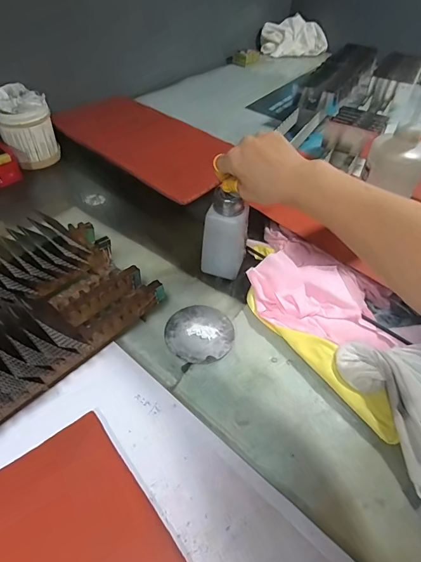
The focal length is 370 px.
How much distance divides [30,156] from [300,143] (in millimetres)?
519

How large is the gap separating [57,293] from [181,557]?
317 millimetres

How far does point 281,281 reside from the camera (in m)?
0.494

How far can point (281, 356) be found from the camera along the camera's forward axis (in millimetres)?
453

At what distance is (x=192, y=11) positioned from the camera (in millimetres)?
1295

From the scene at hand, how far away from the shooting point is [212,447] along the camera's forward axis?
0.369 metres

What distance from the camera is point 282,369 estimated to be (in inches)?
17.35

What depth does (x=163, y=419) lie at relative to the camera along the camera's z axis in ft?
1.269

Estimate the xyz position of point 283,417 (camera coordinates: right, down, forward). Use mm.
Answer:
(79, 148, 401)

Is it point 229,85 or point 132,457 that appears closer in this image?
point 132,457

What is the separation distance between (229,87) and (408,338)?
75.4cm

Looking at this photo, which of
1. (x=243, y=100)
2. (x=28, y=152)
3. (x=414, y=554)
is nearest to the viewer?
(x=414, y=554)

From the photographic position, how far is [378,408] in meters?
0.395

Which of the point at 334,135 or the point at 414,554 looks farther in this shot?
the point at 334,135

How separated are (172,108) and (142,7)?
0.771m

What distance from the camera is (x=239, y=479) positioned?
350 millimetres

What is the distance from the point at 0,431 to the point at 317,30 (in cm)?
133.4

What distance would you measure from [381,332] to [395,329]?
18 mm

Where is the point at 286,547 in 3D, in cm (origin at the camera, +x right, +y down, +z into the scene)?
(6.5, 22.7, 31.5)

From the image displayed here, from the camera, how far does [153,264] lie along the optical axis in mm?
560

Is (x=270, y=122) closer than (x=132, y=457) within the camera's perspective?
No

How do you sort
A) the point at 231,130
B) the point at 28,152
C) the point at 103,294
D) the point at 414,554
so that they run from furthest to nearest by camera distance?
the point at 231,130 > the point at 28,152 > the point at 103,294 > the point at 414,554

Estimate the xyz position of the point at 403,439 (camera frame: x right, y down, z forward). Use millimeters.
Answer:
(192, 157, 367)
